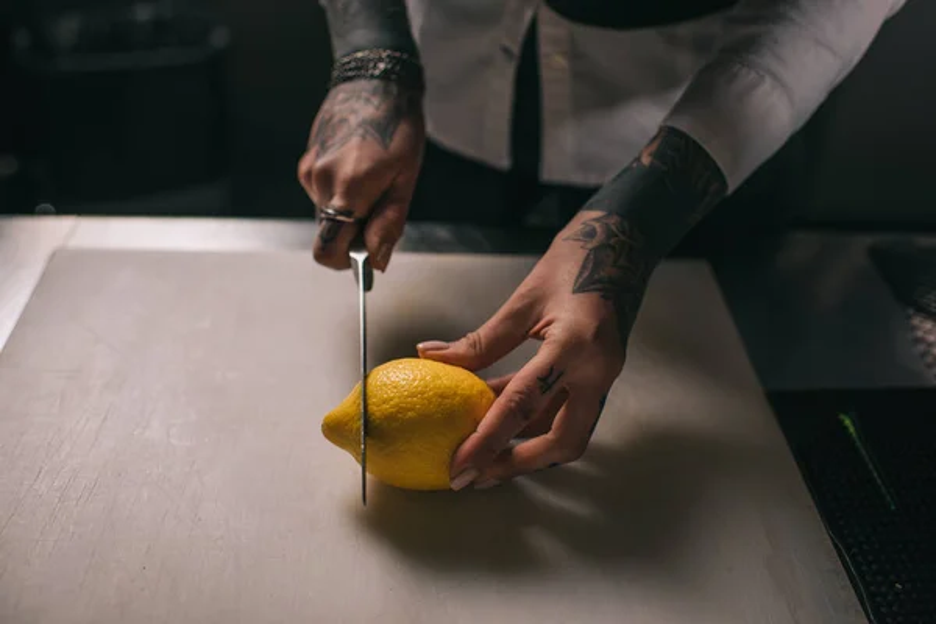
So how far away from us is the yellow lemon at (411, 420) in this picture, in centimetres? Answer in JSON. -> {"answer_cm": 70.2}
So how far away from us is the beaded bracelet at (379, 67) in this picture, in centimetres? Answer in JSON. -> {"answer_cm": 86.4}
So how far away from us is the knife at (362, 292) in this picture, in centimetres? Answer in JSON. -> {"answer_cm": 77.8}
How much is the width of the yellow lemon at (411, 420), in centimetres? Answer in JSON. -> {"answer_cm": 7.1}
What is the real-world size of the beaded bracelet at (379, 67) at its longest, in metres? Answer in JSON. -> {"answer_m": 0.056}
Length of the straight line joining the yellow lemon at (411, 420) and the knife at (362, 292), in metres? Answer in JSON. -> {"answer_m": 0.106}
